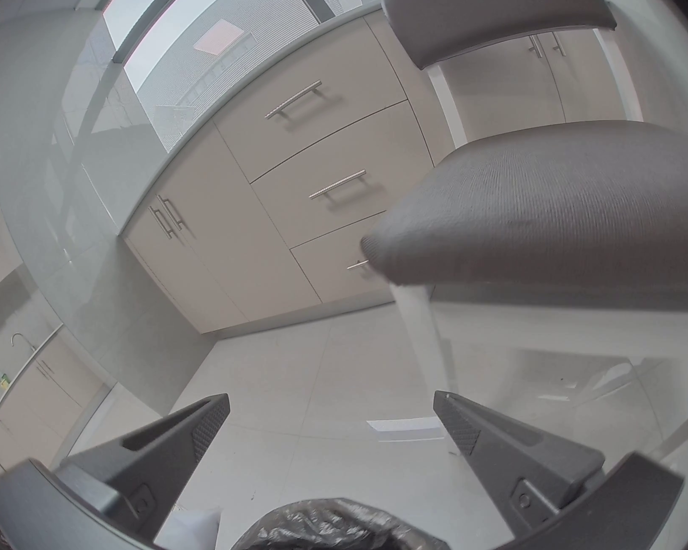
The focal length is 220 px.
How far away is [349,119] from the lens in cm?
43.8

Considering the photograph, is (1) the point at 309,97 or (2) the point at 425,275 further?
(1) the point at 309,97

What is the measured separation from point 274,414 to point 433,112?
2.873ft

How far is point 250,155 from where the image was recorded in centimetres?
51.1

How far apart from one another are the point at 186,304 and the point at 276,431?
2.519ft

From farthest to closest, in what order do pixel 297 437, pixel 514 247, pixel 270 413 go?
pixel 270 413 → pixel 297 437 → pixel 514 247

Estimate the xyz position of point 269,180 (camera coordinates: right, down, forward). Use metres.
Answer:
(-0.196, -0.254, 0.543)

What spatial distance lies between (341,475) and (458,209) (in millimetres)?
519

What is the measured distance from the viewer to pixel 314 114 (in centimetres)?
43.9

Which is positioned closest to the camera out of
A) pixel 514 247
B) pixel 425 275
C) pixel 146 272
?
pixel 514 247

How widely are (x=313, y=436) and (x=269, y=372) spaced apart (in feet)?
1.095

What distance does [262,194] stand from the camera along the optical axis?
1.862ft

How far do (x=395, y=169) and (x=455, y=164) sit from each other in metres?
0.349

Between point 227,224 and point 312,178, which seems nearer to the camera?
point 312,178

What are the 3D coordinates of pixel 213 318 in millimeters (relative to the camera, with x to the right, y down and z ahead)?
(-622, 203, 924)

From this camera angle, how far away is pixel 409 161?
18.56 inches

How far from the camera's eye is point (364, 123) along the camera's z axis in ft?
1.442

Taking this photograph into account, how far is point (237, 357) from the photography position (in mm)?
889

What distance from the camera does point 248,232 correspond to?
2.103 ft

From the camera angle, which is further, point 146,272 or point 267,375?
point 146,272

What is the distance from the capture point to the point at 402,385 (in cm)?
49.1

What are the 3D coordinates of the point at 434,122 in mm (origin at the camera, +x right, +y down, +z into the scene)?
(202, -336, 412)

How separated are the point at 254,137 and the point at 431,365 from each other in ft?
1.993
